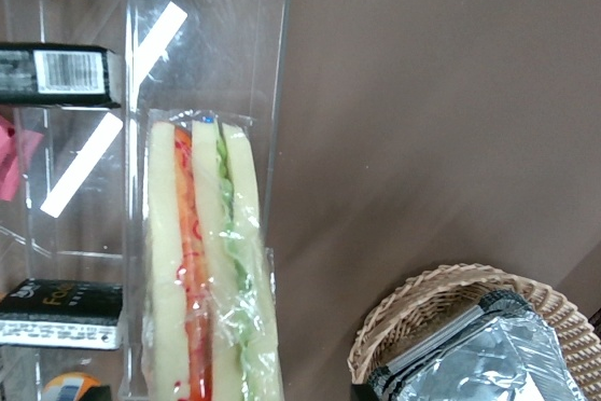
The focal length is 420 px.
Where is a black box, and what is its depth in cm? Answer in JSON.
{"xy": [36, 75], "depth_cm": 20.5}
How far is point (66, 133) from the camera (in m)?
0.346
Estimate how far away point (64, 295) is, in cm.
26.5
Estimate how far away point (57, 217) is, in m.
0.368
